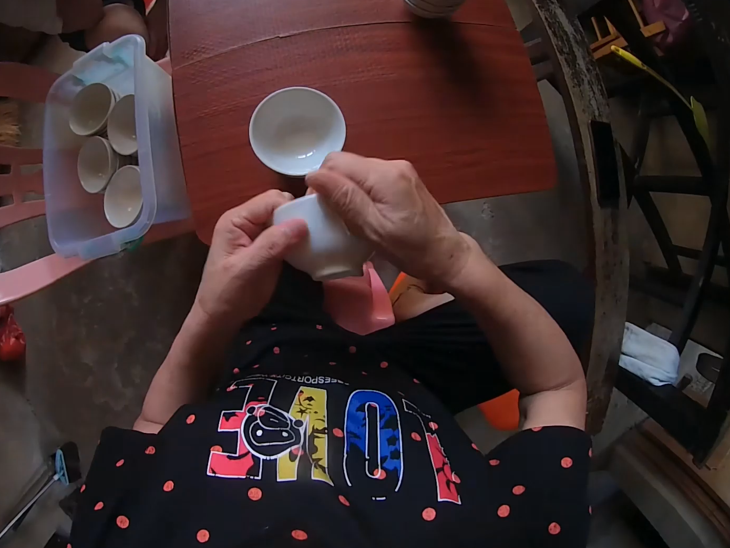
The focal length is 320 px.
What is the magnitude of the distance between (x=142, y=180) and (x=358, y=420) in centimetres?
37.1

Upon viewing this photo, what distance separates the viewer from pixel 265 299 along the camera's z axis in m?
0.268

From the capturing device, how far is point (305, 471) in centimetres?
18.4

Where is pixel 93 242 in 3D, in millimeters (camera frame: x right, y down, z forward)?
(-363, -44, 322)

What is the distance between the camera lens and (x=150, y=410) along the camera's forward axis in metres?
0.274

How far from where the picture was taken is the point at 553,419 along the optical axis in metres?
0.238

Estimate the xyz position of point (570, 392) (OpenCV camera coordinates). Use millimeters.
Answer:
(212, 116, 263)

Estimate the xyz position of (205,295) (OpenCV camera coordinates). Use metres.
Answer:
(-0.123, 0.017, 0.228)

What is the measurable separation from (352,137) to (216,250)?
0.273 m

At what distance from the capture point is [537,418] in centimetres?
25.1

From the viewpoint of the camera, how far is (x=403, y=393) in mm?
304

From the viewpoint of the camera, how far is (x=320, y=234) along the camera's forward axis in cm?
22.0

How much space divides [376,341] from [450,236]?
230 millimetres

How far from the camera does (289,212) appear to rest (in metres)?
0.223

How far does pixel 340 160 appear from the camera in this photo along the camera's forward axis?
0.681 ft
